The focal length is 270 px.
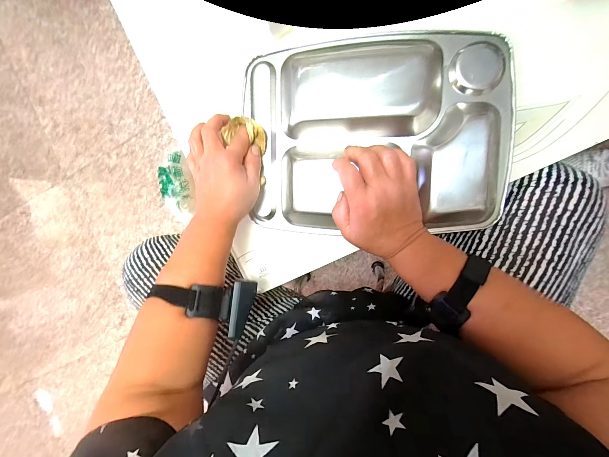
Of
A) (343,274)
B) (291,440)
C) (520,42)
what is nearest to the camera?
(291,440)

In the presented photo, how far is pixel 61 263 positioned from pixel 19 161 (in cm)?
37.5

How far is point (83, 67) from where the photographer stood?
0.853 meters

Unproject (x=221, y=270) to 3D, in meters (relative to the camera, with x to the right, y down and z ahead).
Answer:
(-0.100, 0.050, 0.324)

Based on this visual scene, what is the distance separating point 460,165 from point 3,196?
1387mm

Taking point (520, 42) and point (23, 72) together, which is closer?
point (520, 42)

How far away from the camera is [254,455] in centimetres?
18.6

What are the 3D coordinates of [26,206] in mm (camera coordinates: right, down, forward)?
(-960, -77, 932)

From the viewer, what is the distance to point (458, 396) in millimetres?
194

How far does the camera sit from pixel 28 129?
0.901 m

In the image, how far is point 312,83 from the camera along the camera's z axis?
1.107 ft

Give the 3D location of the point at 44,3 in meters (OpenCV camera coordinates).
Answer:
(-0.819, -0.708, 0.850)

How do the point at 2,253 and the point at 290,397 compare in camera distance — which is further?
the point at 2,253

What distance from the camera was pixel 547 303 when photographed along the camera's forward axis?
257mm

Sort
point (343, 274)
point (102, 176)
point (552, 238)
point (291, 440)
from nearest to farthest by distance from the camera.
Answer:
point (291, 440) < point (552, 238) < point (343, 274) < point (102, 176)

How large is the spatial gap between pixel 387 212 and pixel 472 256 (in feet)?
0.352

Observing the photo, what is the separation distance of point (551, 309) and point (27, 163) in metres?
1.392

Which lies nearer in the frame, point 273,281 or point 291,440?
point 291,440

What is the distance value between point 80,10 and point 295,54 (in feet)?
3.177

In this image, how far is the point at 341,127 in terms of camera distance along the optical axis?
364 millimetres

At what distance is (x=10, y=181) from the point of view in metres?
0.931

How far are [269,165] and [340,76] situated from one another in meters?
0.143

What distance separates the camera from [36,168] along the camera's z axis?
0.922 m
